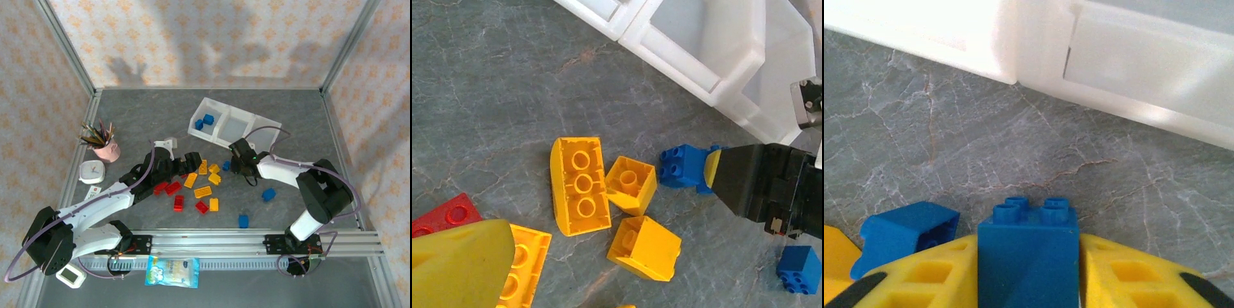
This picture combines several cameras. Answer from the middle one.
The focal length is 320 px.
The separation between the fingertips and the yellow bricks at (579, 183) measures 139 millimetres.
